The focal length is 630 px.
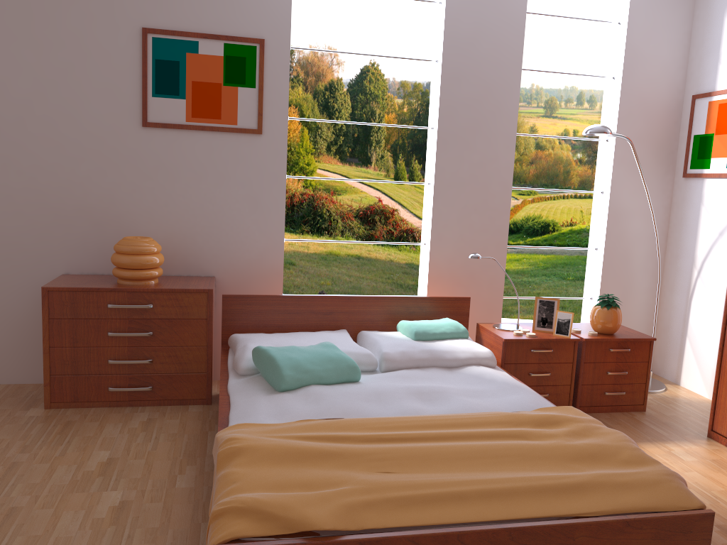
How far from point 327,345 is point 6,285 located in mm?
1839

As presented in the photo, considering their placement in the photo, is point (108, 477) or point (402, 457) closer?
point (402, 457)

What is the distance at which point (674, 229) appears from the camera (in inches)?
163

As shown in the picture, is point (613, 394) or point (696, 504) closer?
point (696, 504)

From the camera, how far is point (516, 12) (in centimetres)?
377

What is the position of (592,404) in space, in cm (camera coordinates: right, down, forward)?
(126, 73, 347)

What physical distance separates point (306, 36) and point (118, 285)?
3.26 metres

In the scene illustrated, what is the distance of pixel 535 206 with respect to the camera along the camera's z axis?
5.93m

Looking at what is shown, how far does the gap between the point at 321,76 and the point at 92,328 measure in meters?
3.34

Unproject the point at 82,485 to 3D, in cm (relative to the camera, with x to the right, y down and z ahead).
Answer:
(-108, 82, 241)

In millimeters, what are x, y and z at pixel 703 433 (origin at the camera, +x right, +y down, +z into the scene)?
(1759, 833, 3260)

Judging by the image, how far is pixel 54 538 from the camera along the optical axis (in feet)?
6.74

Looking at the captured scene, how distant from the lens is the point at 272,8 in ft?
11.4

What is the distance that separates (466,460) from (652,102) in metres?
3.04

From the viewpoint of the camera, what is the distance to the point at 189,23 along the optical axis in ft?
11.1

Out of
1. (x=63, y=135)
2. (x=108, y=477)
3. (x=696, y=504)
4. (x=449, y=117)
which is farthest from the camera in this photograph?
(x=449, y=117)

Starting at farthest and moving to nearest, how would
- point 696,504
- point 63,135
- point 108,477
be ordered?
point 63,135 > point 108,477 > point 696,504

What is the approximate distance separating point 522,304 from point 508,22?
3000 millimetres

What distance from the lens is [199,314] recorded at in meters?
3.24

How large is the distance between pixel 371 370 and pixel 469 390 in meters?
0.50

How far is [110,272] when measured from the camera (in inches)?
138

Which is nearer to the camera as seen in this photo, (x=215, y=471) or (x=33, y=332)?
(x=215, y=471)

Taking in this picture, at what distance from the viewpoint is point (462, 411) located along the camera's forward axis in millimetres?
2480
